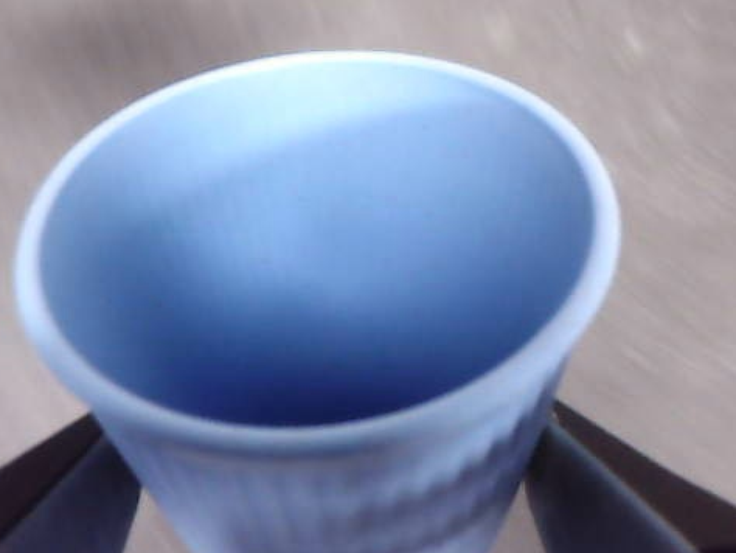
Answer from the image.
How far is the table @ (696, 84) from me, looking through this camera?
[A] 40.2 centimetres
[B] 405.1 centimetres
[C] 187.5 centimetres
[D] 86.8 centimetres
A
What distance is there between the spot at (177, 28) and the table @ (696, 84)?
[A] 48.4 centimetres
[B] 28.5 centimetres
B
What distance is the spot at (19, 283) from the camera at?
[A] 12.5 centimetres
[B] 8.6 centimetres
B
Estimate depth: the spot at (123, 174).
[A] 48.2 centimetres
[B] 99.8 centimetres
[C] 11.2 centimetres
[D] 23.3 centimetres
C
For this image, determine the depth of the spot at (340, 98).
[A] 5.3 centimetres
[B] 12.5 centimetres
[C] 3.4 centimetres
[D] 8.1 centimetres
B
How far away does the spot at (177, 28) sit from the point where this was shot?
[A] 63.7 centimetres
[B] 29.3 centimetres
B
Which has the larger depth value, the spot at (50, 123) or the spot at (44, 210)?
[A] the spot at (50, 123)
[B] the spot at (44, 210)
A
